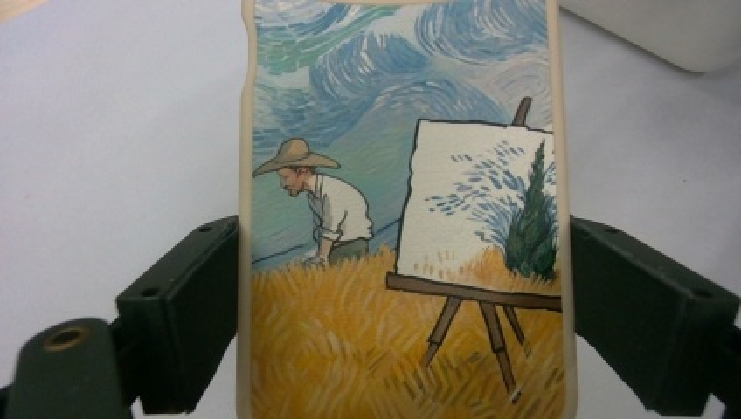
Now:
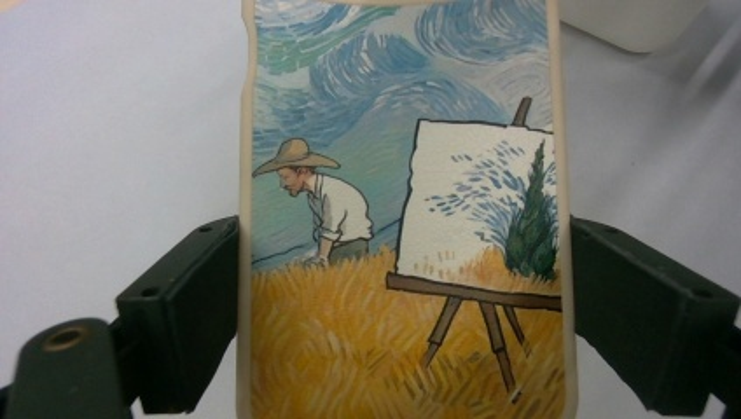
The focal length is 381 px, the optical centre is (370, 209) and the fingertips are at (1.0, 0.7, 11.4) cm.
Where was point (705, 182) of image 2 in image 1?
out of view
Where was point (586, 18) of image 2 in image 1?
[639, 32]
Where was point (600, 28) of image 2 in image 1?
[657, 45]
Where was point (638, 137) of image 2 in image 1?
[693, 154]
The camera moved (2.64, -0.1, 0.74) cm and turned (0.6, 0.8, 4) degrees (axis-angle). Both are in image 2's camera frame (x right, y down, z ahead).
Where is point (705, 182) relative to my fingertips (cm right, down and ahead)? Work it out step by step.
Match in image 1: out of view, so can't triangulate
Depth ≈ 18.4 cm
Right of the camera ≈ 16.4 cm
Down from the camera ≈ -1.3 cm
Offset = (right, down, depth) - fingertips = (16.4, -1.3, 18.4) - (1.0, 0.7, 11.4) = (15.4, -2.0, 7.0) cm
Between the fingers? no
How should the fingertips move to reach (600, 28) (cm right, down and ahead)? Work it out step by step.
Match in image 1: (657, 45)
Lens distortion: small
With the camera's turn undone = (657, 45) rotated by (-0.6, -0.8, -4) degrees = (636, 32)
Parallax in x = 636 - 600 = 36 px
Pixels from centre = 636 - 370 = 266 px
Depth = (focal length × move right - pixels from centre × move ahead) / parallax = (381 × 2.64 - 266 × 0.74) / 36 = (1005.84 - 196.84) / 36 = 809 / 36 = 22.5 cm
Right of the camera ≈ 13.7 cm
Down from the camera ≈ -10.9 cm
Offset = (right, down, depth) - fingertips = (13.7, -10.9, 22.5) - (1.0, 0.7, 11.4) = (12.7, -11.6, 11.1) cm
Between the fingers? no
